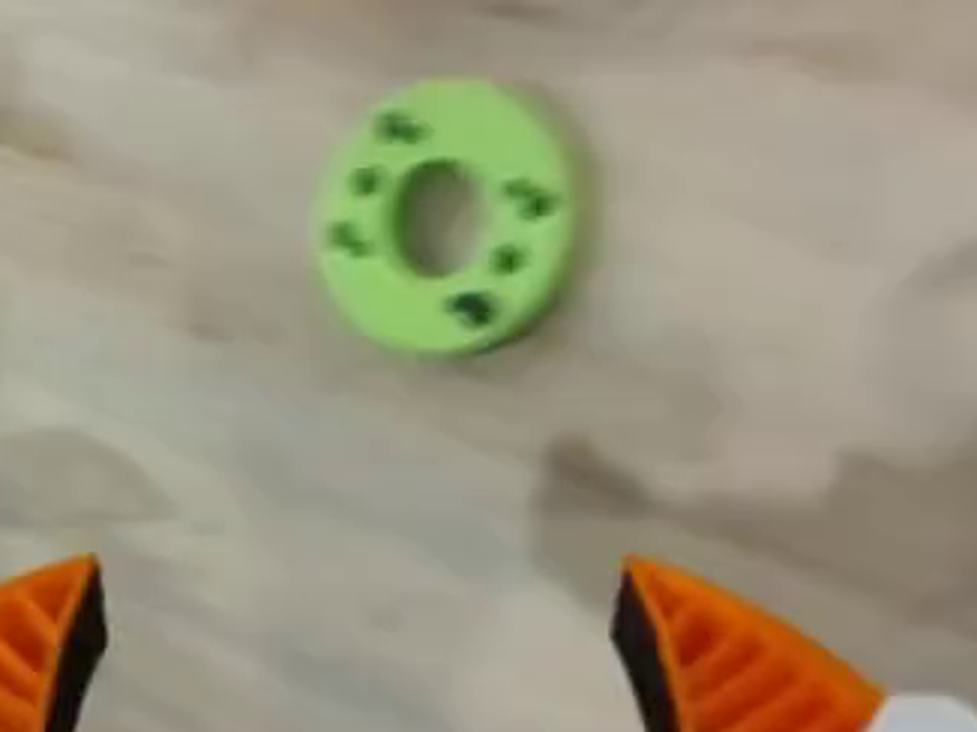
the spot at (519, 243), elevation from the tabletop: 18 mm
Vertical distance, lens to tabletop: 372 mm
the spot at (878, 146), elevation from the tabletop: 0 mm
